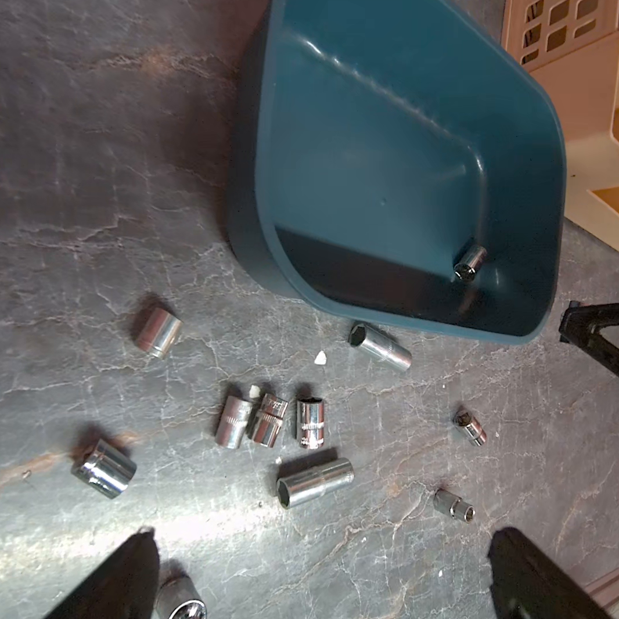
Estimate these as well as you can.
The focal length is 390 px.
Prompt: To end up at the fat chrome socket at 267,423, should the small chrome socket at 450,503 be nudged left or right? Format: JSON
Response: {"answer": "left"}

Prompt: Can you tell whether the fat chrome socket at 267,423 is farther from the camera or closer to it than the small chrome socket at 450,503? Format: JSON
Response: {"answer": "closer"}

